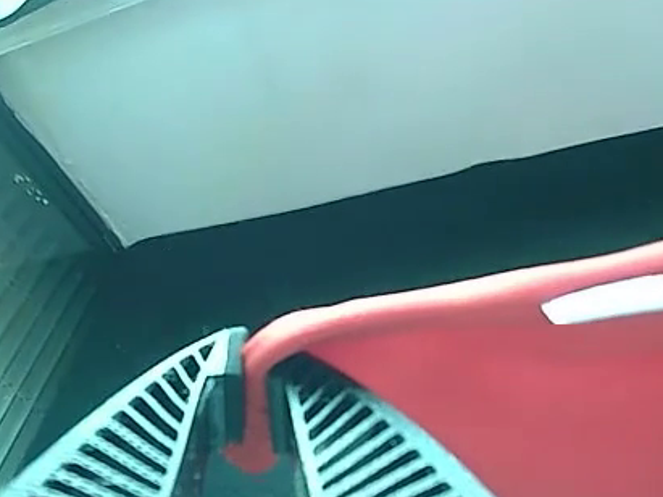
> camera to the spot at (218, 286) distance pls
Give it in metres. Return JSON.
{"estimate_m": 0.695}
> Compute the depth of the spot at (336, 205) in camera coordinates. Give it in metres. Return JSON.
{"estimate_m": 0.713}
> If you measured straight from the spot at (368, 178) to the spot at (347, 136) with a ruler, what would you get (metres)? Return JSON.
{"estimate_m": 0.051}
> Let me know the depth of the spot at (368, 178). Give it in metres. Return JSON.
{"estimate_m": 0.684}
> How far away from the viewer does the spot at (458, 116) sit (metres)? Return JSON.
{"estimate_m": 0.622}
